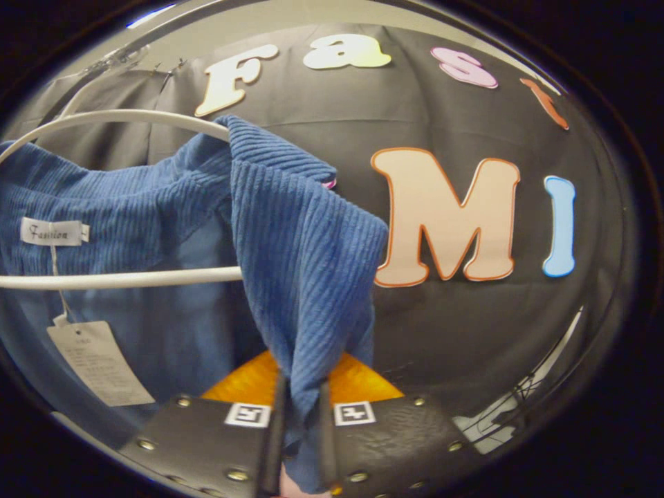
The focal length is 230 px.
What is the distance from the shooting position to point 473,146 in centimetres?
35.1

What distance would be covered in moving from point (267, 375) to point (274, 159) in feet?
0.391

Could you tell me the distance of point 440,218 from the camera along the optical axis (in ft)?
1.255

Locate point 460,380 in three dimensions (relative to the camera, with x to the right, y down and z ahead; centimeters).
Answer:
(38.1, 40.7, 43.8)

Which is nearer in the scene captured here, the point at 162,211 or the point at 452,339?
the point at 162,211

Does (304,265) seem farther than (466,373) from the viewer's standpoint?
No

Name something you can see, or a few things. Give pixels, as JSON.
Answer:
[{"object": "paper swing tag", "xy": [99, 364]}, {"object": "small white woven label", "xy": [53, 232]}, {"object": "hanger", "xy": [123, 279]}]

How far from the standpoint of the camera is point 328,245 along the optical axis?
9.2 centimetres

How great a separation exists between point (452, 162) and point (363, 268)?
41.2 centimetres

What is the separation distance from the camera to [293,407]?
0.079m

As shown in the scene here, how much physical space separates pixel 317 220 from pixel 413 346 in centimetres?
49.4

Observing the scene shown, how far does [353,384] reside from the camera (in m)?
0.086

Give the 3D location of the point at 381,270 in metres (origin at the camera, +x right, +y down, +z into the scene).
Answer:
(0.098, 0.048, 0.426)

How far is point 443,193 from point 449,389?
59.1 centimetres

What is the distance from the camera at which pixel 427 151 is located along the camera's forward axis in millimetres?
353

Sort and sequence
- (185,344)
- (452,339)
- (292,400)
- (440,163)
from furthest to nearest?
(452,339), (440,163), (185,344), (292,400)

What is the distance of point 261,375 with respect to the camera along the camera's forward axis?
0.090 metres

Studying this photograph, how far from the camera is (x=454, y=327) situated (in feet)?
1.389
